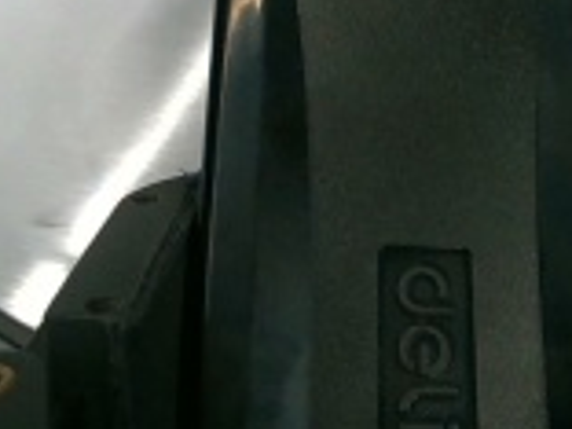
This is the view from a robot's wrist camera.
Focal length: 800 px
Prompt: What's the distance to the black rectangular plastic eraser block located at (412, 243) from the camera position?
Response: 7.8 cm

Prompt: So how far is the spot at (214, 265) from the black rectangular plastic eraser block located at (412, 243)?
Response: 2.0 cm

Prompt: how far past the spot at (478, 86) is the spot at (67, 236), depth-wise
Response: 3.6 cm

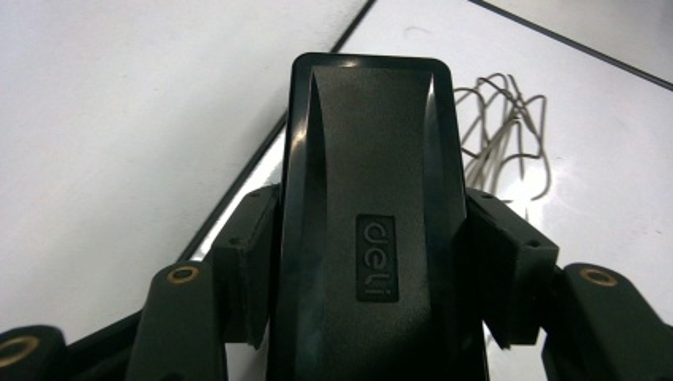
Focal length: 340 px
Prompt: What's the distance to the spot at (19, 351) from the camera position?
Response: 5.1 cm

Prompt: So how far is the black eraser located at (370, 229) from the spot at (578, 280)?
Response: 4.1 cm

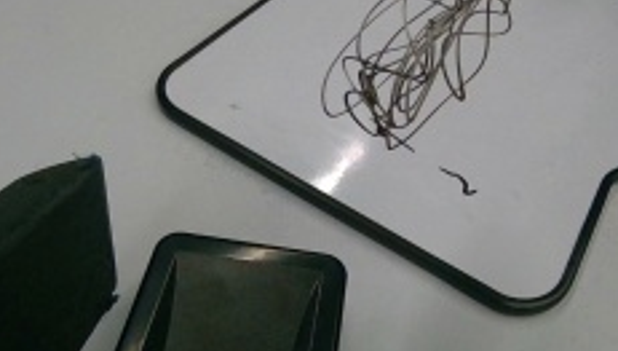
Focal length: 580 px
Prompt: What's the distance to the spot at (399, 237) from the camera position?
Response: 17.9 cm

Prompt: So how far is the spot at (36, 1) from the spot at (413, 129)?
Response: 17.3 cm

